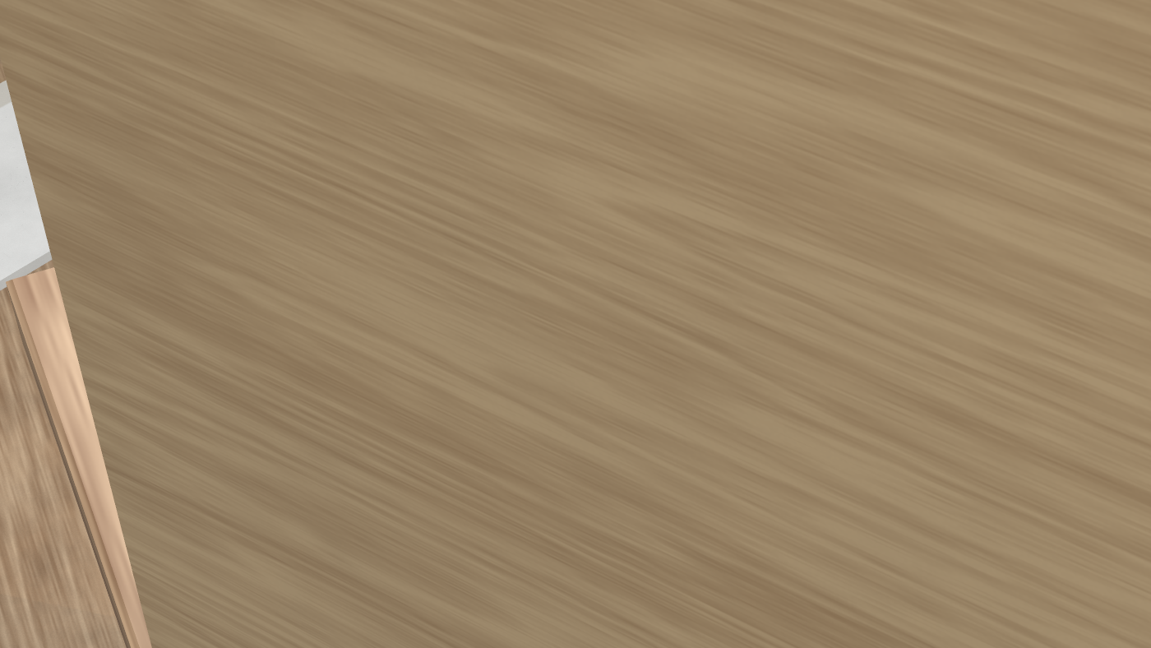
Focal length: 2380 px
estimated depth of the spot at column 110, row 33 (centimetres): 41
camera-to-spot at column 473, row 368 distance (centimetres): 41
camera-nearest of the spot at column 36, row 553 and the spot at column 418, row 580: spot at column 418, row 580
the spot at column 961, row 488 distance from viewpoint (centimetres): 36
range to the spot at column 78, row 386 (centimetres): 67
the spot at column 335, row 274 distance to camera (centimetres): 42
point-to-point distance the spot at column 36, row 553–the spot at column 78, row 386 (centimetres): 83
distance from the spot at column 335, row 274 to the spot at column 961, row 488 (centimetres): 12
